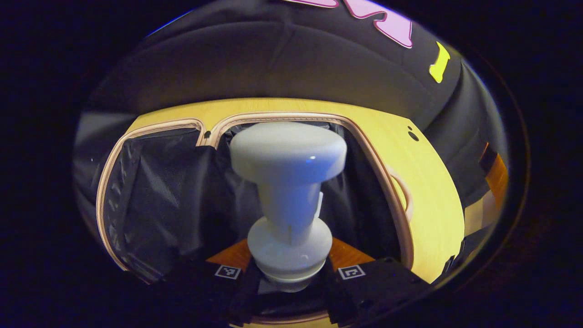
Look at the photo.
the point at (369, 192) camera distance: 17 cm
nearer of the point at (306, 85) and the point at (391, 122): the point at (306, 85)
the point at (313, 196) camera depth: 6 cm
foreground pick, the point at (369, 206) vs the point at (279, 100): the point at (369, 206)
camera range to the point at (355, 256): 9 cm
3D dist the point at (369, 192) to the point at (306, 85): 32 cm
